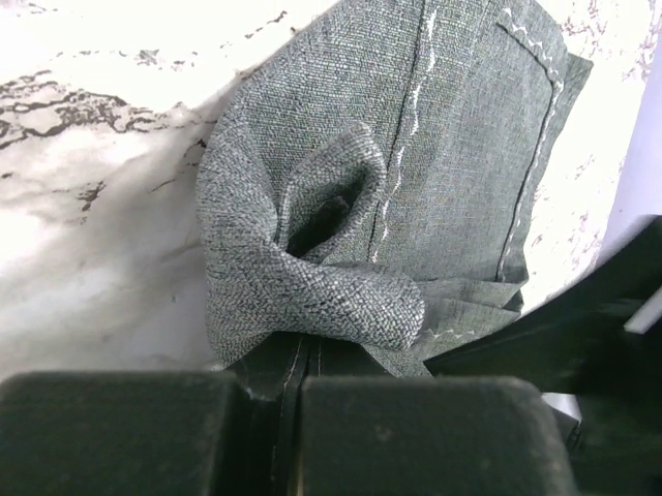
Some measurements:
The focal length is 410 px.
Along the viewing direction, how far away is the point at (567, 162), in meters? About 0.355 m from the camera.
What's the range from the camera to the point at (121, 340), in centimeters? Looks like 11.1 cm.
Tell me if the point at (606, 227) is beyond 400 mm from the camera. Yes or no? Yes.
